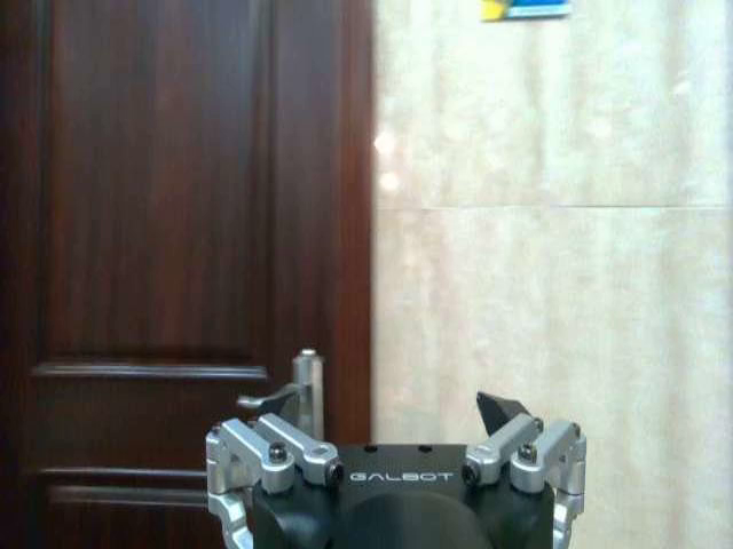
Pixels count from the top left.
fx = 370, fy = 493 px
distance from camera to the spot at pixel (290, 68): 66.0 centimetres.
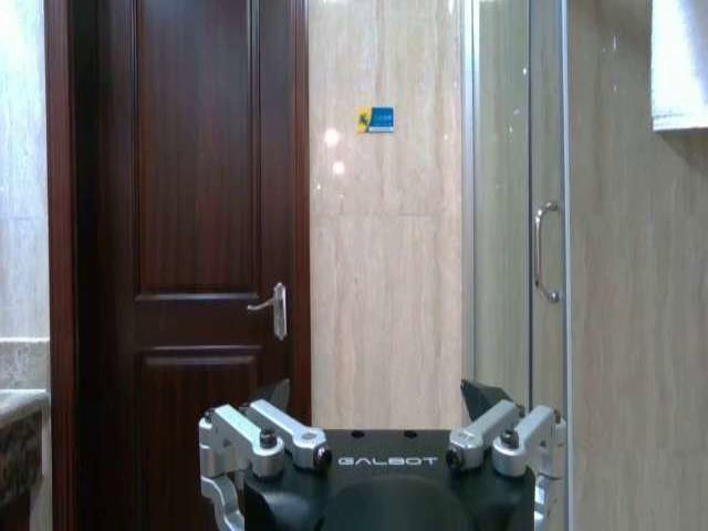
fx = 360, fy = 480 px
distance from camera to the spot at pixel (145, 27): 124.9 centimetres.
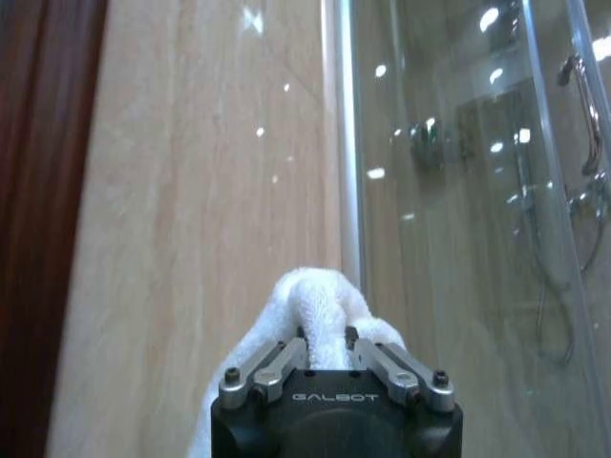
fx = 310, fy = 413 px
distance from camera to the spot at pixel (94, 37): 28.4 centimetres.
